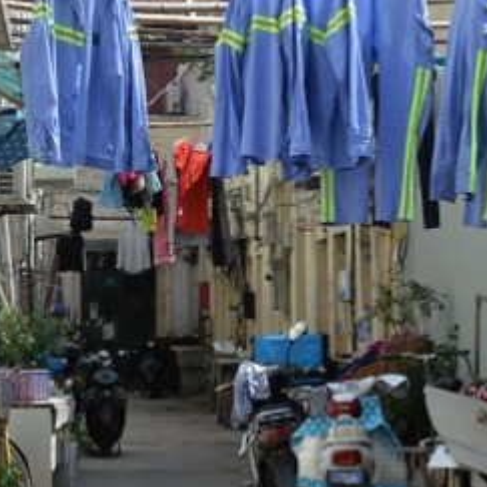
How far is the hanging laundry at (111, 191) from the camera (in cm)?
1454.7
